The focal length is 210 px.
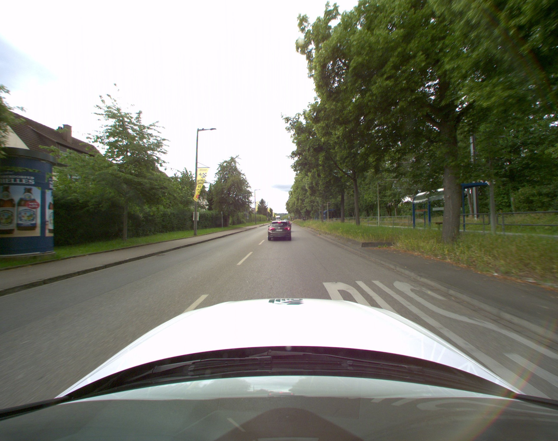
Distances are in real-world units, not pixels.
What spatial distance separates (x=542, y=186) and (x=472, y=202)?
6.75 metres

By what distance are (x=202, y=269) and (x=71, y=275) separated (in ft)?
12.8

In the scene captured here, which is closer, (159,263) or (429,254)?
(429,254)

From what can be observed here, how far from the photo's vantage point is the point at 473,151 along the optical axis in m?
6.95

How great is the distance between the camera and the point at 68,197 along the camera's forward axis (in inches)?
477

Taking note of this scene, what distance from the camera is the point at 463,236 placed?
763 cm

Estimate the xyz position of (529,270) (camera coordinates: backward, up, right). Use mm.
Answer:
(-4606, -1117, 5431)

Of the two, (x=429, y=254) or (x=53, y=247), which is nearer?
(x=429, y=254)

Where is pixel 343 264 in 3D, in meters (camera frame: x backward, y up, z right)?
(-7.14, -1.53, 2.07)

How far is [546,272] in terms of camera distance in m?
4.40

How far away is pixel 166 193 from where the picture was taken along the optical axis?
14.3 metres

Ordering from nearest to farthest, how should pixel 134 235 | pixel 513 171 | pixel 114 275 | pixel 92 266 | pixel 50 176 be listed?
pixel 114 275 < pixel 92 266 < pixel 50 176 < pixel 134 235 < pixel 513 171

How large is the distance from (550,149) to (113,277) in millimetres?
27938

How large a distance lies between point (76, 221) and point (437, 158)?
1920cm

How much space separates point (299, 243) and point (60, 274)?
10.8 metres

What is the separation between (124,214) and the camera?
1376 centimetres

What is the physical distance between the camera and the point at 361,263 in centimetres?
728

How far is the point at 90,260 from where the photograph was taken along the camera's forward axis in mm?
8466

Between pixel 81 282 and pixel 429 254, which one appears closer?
pixel 81 282

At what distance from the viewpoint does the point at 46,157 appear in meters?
8.18

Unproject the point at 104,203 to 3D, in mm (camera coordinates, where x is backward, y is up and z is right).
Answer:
(-14483, 1082, -12411)

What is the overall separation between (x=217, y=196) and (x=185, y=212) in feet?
43.3

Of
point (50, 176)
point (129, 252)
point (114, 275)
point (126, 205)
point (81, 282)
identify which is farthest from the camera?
point (126, 205)
